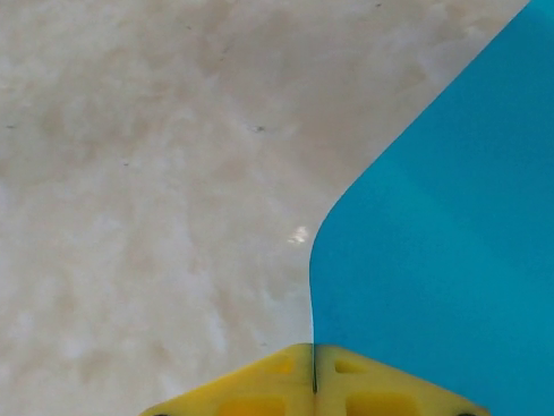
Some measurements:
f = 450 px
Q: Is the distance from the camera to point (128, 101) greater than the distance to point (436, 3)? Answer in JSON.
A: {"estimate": true}
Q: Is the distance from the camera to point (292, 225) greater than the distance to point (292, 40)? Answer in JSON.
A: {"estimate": false}
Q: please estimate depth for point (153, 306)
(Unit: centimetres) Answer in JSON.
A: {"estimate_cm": 18.0}
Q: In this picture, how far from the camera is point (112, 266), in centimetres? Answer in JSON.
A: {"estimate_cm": 19.7}
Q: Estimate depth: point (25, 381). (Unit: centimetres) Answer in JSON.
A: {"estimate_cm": 18.7}
